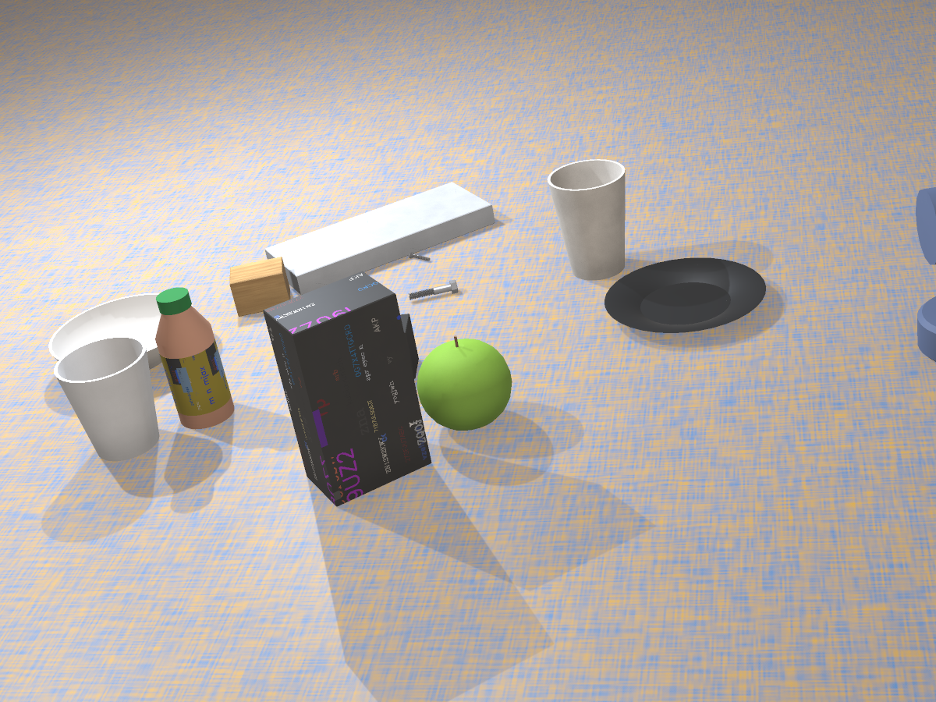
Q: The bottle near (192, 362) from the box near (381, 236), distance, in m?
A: approx. 0.36 m
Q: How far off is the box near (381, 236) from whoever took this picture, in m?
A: approx. 1.59 m
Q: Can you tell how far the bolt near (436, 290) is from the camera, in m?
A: approx. 1.48 m
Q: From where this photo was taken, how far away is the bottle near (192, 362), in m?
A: approx. 1.29 m
